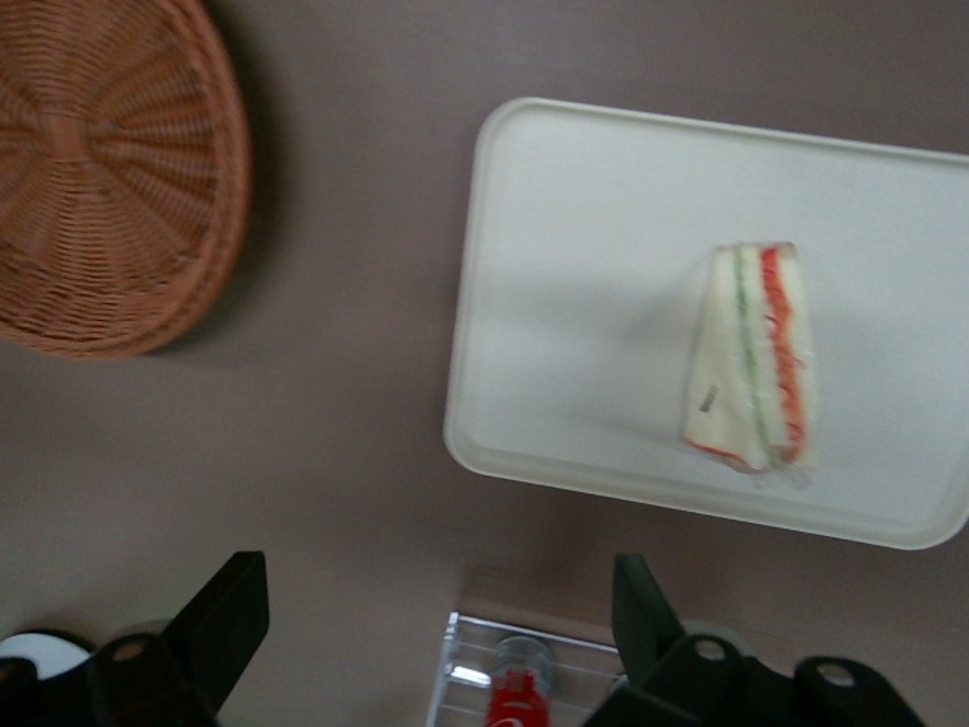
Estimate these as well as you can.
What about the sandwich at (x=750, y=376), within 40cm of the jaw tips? yes
